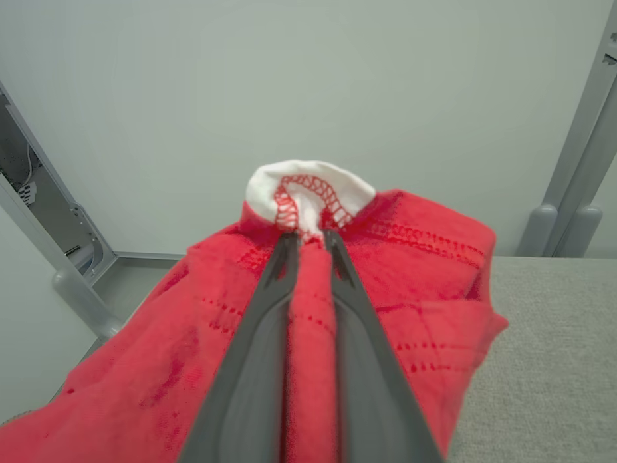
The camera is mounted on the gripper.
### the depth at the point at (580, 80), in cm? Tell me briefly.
The point at (580, 80) is at a depth of 41.9 centimetres.

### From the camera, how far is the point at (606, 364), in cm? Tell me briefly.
Seen from the camera, the point at (606, 364) lies at a depth of 22.1 centimetres.

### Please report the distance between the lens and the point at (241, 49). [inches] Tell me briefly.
In camera coordinates, the point at (241, 49) has a depth of 18.5 inches.

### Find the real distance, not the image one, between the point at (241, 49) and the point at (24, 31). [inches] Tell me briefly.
Between the point at (241, 49) and the point at (24, 31), the distance is 15.2 inches.

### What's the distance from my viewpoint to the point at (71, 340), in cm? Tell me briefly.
Along the camera's viewing axis, the point at (71, 340) is 56.1 centimetres out.

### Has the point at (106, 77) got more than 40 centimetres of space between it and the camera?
yes

